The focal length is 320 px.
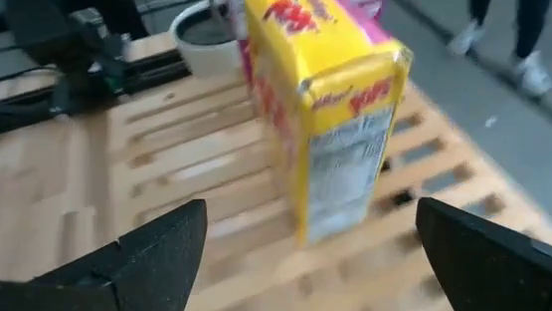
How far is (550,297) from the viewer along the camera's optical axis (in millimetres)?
58

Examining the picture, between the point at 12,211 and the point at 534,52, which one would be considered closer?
the point at 12,211

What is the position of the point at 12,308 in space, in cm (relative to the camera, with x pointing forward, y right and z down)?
(4.0, -3.2, 1.9)

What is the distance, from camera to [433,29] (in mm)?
2012

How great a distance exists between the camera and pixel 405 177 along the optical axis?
0.700 ft

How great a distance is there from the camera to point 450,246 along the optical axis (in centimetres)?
8.7

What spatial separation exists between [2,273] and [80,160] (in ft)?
0.567

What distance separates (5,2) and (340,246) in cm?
56.7

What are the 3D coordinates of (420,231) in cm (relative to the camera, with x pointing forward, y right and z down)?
(10.4, 4.7, 2.5)

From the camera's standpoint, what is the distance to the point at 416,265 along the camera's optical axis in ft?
0.581

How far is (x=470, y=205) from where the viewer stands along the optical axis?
19.7 centimetres

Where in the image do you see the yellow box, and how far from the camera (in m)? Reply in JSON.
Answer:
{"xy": [333, 106], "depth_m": 0.110}

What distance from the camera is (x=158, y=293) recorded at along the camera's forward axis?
0.075 metres

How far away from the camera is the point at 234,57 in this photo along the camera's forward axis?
413 millimetres

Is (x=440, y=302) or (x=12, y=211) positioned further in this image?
(x=12, y=211)

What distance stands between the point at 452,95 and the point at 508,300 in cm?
181.3

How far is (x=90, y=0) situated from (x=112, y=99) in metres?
0.417

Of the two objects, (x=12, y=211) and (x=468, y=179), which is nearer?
(x=468, y=179)
